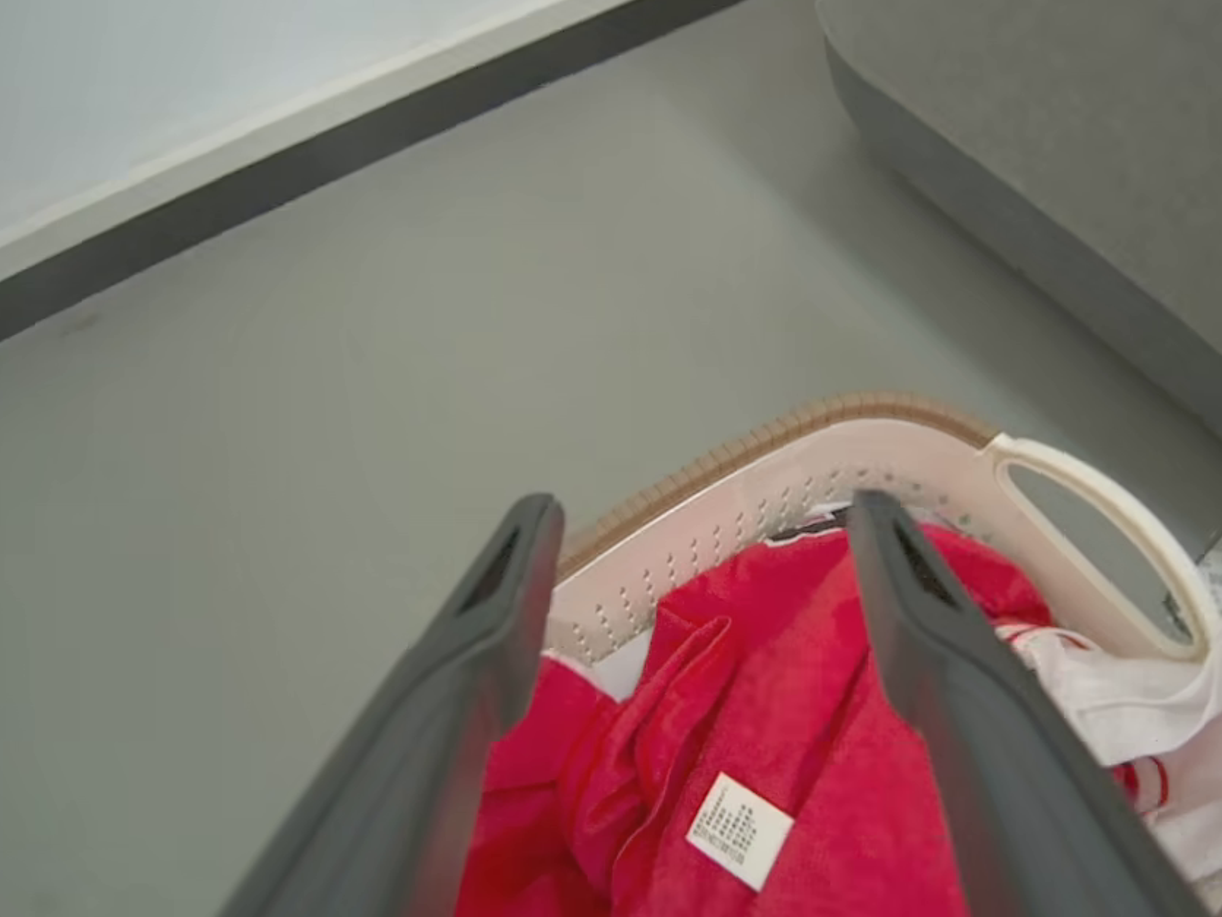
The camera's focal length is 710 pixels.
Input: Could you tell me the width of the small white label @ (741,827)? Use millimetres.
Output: About 32 mm.
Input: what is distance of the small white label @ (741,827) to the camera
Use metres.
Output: 0.258 m from the camera.
